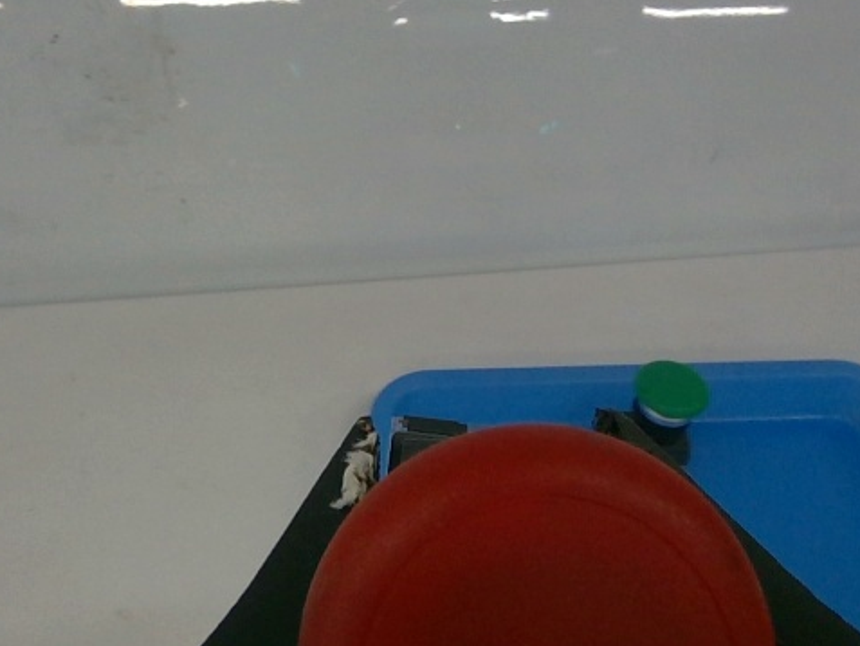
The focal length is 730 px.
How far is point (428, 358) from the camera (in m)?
0.505
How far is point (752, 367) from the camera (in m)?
0.458
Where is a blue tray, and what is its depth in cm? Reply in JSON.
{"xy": [828, 462], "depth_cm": 43.6}
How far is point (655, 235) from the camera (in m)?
0.608
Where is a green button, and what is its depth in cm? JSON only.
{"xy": [671, 390], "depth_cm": 38.0}
